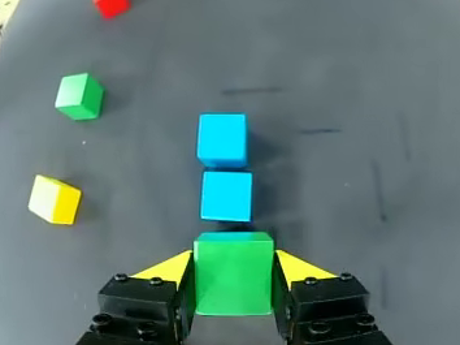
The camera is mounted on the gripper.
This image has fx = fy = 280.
**Nudge the blue cube seen at (228, 190) a little leftward in the picture: are the yellow cube seen at (55, 199) and the blue cube seen at (228, 190) then further apart or closer together?**
closer together

**To increase the gap between the green cube seen at (81, 91) and the blue cube seen at (228, 190) by moving only the green cube seen at (81, 91), do I sweep it left or right in the image?**
left

**Would lifting the green cube seen at (81, 91) straight up in the picture leave it on the left side of the image?**
yes

**Which direction of camera yaw, left or right, would take the yellow cube seen at (55, 199) farther from the middle of the image?**
right

